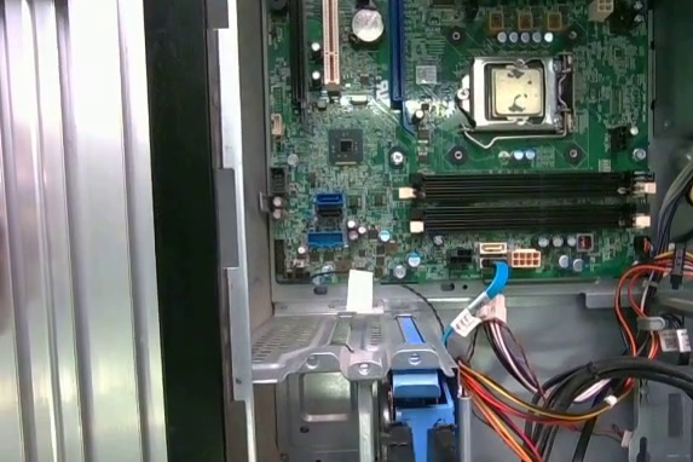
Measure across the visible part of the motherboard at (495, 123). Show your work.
Real span ≈ 24.4 cm
Endpoints: (270, 126), (647, 122)
Span in the image = √((647 - 270)² + (126 - 122)²) = 377 px
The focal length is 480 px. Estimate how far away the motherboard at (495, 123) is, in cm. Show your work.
Depth = focal length × real span / span in the image = 480 × 24.4 / 377 = 31.1 cm
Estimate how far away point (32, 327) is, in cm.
32.4
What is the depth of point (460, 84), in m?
0.304
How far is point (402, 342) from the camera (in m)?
0.193
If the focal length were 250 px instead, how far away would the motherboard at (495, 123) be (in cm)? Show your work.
Depth = focal length × real span / span in the image = 250 × 24.4 / 377 = 16.2 cm
